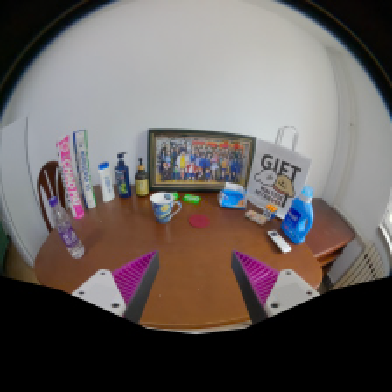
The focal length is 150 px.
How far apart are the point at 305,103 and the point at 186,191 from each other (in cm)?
110.1

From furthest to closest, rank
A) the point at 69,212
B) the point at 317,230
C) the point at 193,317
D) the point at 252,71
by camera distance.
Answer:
the point at 317,230 → the point at 252,71 → the point at 69,212 → the point at 193,317

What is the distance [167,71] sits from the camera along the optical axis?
0.608 metres

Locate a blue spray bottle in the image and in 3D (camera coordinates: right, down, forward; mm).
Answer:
(299, 217), at (423, 93, 518)

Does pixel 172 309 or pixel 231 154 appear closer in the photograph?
pixel 172 309

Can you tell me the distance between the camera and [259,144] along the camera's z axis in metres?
0.693

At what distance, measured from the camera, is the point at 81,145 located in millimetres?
488

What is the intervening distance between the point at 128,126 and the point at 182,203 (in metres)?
0.530

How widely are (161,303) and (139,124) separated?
0.829m

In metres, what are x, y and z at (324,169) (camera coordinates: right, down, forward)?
(1.211, -0.249, 1.042)

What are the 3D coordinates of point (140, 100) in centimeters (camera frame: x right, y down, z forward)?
(-30.6, -51.6, 67.5)

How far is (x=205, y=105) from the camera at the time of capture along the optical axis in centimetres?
74.1

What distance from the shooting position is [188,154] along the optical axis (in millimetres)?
808

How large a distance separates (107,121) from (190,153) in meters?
0.528

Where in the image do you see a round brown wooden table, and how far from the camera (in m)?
(175, 263), 0.448 m

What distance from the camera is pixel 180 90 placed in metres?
0.681

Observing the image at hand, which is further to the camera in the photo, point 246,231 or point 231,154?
point 231,154

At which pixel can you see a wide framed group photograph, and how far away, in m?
(198, 160), 0.825 m

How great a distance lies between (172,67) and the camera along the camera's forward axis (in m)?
0.601

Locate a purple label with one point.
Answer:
(65, 230)

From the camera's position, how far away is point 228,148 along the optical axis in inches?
32.39
